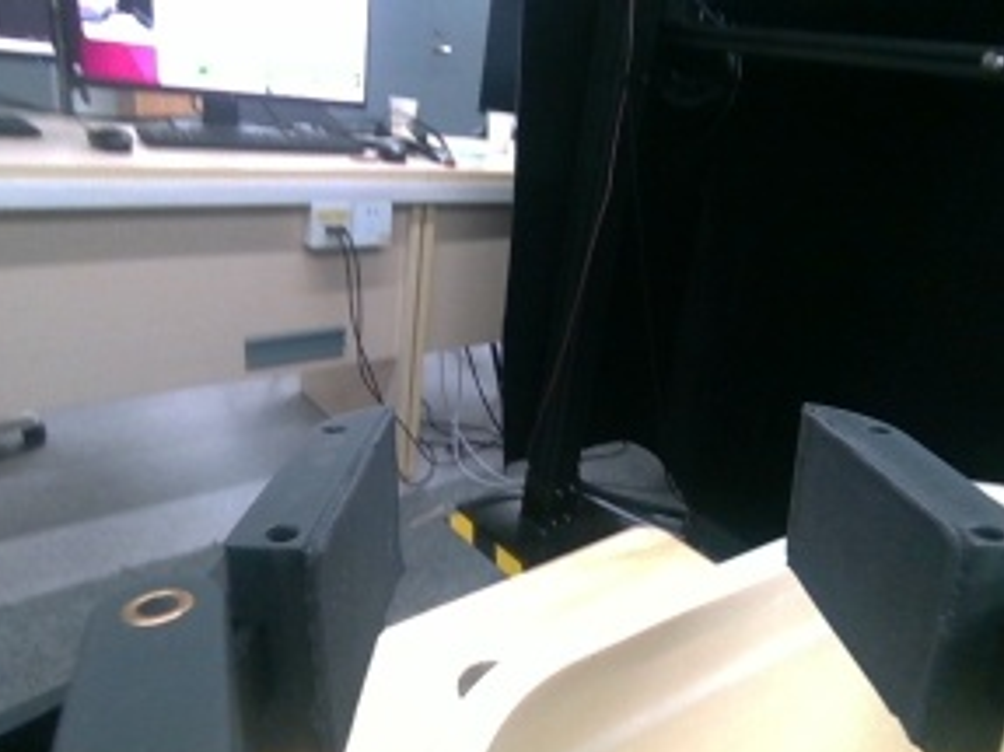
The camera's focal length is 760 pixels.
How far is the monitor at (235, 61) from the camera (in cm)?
147.4
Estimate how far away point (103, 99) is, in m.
1.458
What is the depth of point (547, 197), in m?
1.368
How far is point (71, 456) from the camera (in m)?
1.698
